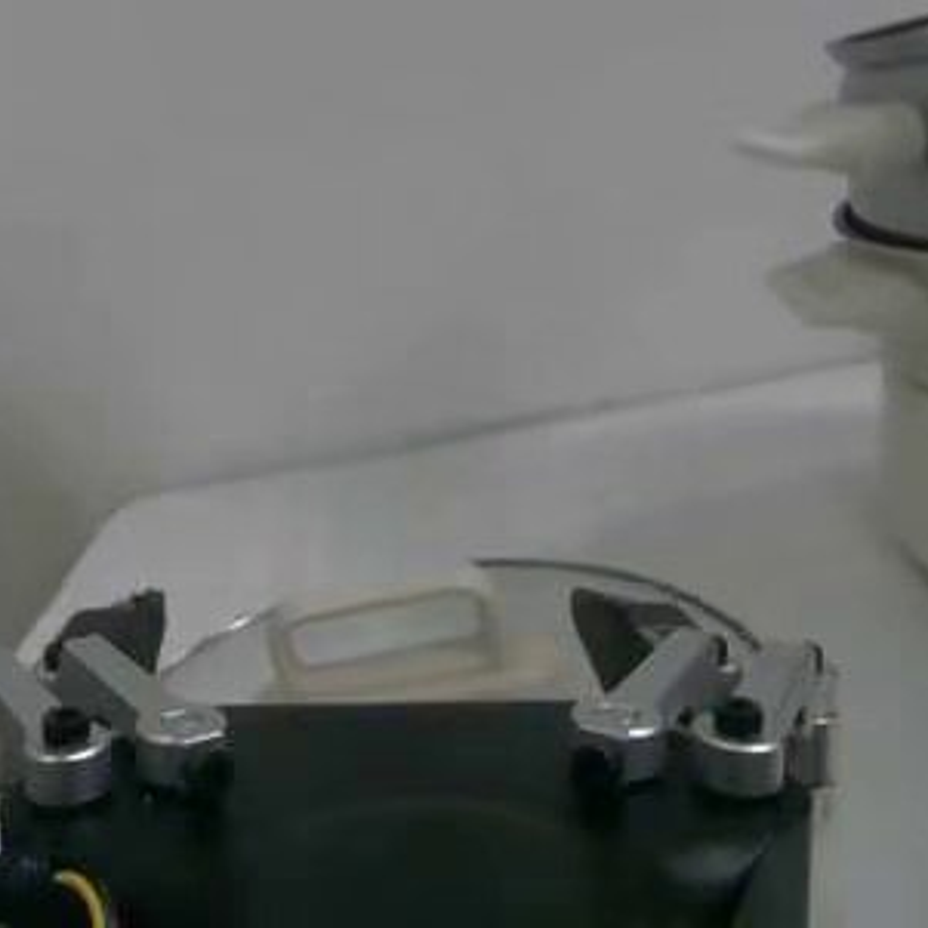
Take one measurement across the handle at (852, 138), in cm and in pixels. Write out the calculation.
Real size: about 6.7 cm
Endpoints: (735, 138), (926, 138)
Apparent size = 926 - 735 = 191 px
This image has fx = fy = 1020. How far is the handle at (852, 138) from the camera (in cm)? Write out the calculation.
Distance from the camera = focal length * real size / apparent size = 1020 * 6.7 / 191 = 35.8 cm
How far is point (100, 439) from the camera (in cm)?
76.6
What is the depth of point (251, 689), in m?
0.455
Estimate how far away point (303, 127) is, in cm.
69.1
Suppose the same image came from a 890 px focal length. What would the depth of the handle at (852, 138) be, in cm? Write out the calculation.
Distance from the camera = focal length * real size / apparent size = 890 * 6.7 / 191 = 31.2 cm
